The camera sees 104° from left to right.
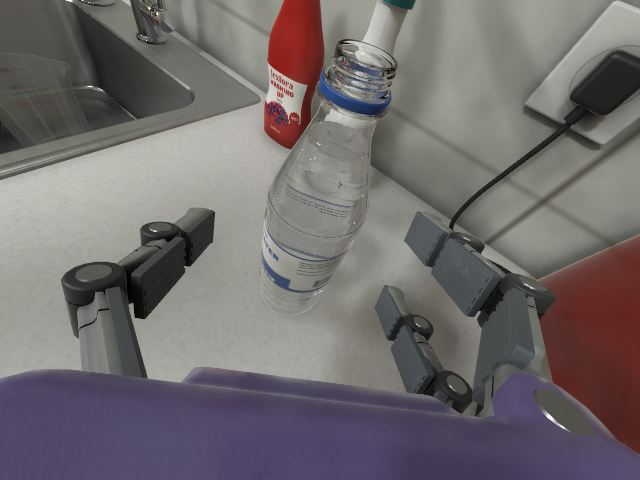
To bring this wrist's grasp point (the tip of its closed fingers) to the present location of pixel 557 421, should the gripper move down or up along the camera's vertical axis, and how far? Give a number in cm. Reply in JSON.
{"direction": "down", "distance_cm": 2.0}

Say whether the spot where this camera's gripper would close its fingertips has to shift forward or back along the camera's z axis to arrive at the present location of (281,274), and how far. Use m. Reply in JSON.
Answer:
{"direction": "forward", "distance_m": 0.032}

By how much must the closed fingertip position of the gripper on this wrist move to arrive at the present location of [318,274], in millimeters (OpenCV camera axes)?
(6, 17, 26)

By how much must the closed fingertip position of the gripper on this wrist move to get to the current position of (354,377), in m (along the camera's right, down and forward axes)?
(0.038, 0.118, 0.080)

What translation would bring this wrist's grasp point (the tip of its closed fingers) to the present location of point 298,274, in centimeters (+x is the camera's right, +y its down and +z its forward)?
(-0.8, 1.7, 2.4)

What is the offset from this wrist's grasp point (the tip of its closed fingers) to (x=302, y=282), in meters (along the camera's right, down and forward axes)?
(-0.006, 0.024, 0.033)

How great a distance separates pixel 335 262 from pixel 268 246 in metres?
0.047

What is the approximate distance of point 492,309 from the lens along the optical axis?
0.089 metres

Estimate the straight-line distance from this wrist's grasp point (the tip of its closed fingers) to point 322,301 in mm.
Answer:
130

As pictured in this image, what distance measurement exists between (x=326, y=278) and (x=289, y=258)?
0.136ft

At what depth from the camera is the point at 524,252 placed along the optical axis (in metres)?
0.354

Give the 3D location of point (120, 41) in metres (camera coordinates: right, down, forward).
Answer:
(-0.386, -0.384, 0.482)

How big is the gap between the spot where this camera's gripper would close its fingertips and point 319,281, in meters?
0.046

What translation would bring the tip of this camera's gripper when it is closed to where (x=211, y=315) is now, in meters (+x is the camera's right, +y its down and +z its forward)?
(-0.093, 0.062, 0.082)

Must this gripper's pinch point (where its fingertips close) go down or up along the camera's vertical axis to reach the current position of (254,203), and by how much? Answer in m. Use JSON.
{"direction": "up", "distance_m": 0.053}

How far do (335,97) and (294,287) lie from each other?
131 mm

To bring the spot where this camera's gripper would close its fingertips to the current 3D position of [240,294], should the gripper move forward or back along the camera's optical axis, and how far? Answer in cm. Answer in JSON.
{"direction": "forward", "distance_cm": 9.9}

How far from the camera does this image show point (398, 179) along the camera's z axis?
0.413 meters

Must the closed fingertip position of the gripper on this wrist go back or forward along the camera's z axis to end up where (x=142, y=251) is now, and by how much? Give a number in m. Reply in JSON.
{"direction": "back", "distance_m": 0.052}

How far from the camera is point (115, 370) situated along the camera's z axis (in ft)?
0.180
